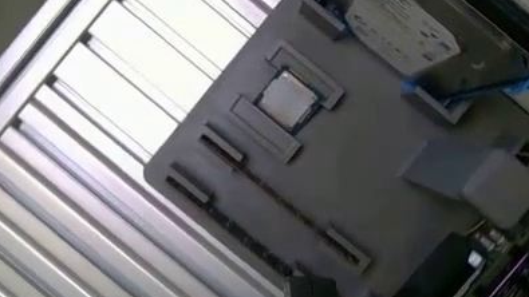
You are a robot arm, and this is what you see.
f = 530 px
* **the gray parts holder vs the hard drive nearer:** the hard drive
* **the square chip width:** 3 cm
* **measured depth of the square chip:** 36 cm
